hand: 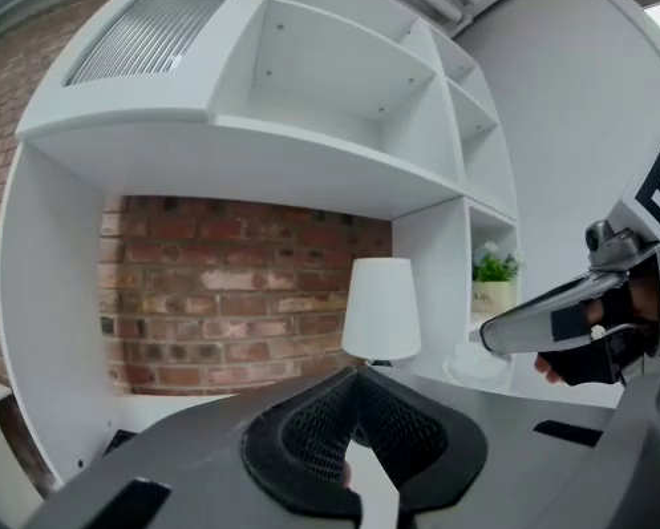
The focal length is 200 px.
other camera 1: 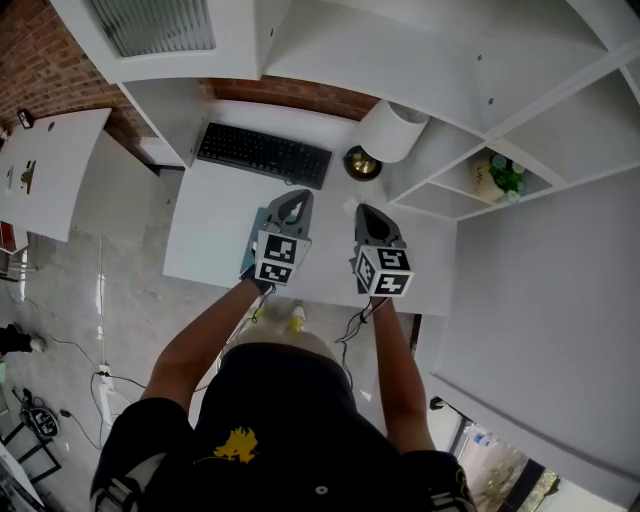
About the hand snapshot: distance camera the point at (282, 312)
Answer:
approx. 493 millimeters
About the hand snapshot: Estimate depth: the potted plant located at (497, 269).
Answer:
approx. 398 millimeters
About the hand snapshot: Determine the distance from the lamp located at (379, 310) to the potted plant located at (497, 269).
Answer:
approx. 345 millimeters
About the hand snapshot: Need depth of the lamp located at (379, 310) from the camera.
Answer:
approx. 318 millimeters
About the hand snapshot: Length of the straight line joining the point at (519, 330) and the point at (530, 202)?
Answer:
approx. 920 millimeters
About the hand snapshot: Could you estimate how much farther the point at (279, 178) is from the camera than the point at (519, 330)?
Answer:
approx. 219 millimeters
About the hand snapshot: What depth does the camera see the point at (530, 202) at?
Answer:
approx. 589 millimeters
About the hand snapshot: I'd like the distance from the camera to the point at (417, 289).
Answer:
approx. 426 millimeters
